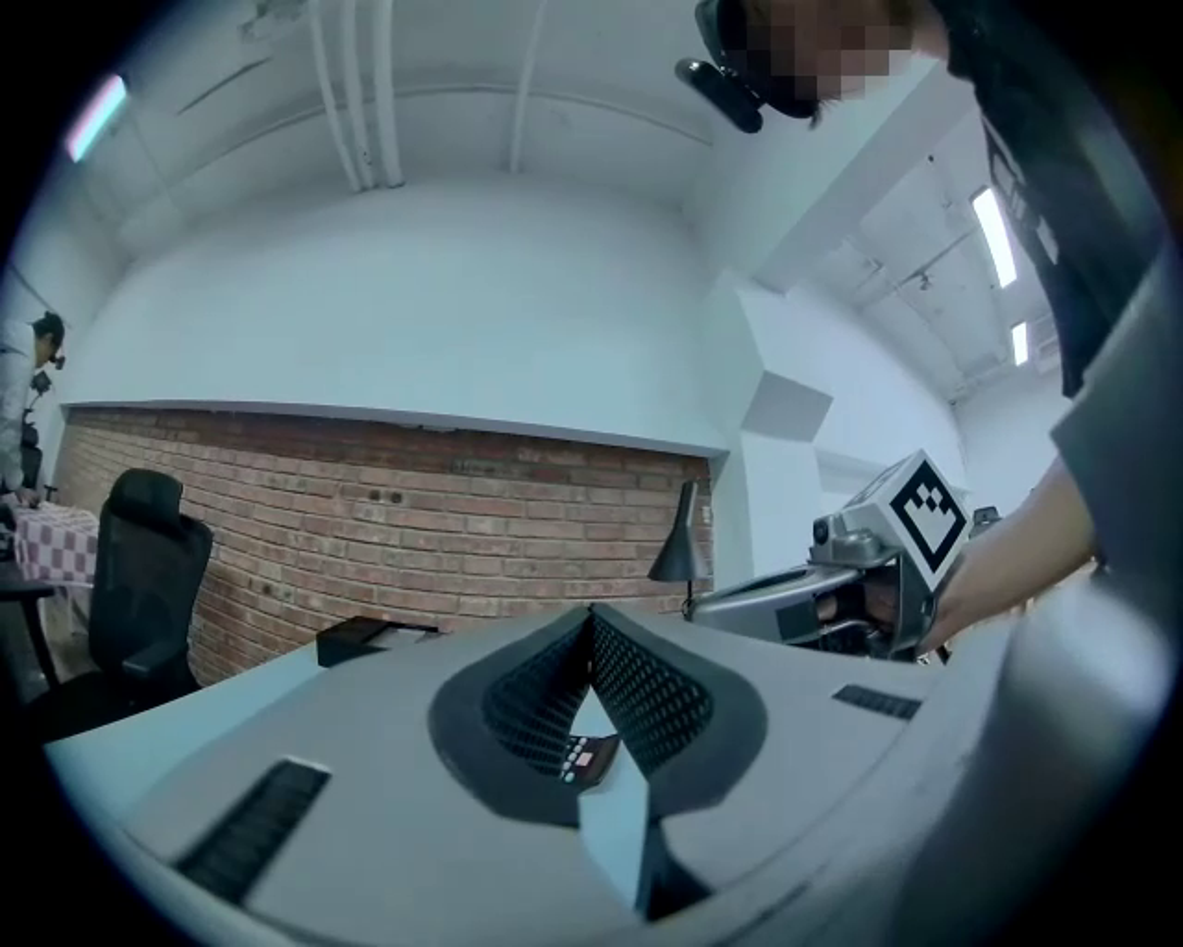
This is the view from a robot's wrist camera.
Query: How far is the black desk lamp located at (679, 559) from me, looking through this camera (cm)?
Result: 58.7 centimetres
